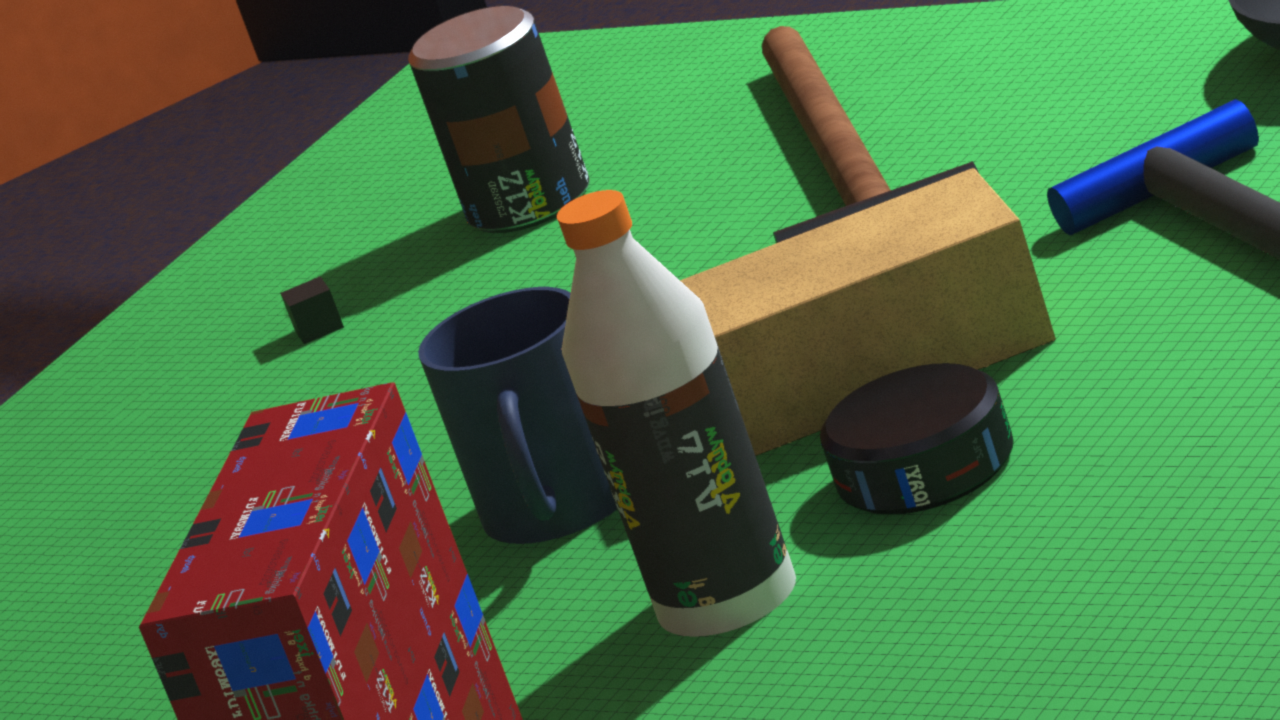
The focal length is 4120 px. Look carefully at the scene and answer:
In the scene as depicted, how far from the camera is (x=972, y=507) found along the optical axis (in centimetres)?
185.7

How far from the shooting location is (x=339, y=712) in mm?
1548

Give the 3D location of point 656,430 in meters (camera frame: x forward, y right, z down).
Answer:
(1.783, 0.007, 0.031)

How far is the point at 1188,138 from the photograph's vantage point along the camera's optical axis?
2.085 meters

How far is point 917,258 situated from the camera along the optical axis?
1951 millimetres

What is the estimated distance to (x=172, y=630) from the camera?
5.064 ft

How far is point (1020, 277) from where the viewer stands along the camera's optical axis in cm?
196.5

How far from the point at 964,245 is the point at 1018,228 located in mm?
27

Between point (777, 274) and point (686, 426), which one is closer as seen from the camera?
point (686, 426)

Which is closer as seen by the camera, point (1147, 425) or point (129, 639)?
point (1147, 425)

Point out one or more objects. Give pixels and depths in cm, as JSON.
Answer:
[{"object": "hammer", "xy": [1178, 180], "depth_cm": 204.6}, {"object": "can", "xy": [499, 119], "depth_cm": 228.5}]

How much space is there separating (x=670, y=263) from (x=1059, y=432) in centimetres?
37.1

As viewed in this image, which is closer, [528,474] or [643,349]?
[643,349]

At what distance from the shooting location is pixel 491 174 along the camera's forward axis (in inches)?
90.54

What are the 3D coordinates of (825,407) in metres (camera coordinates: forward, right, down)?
(1.969, 0.089, 0.023)

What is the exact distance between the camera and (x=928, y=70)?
234.0 centimetres

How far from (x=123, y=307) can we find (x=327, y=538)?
0.858 m

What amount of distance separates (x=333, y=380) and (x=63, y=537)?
0.173 m
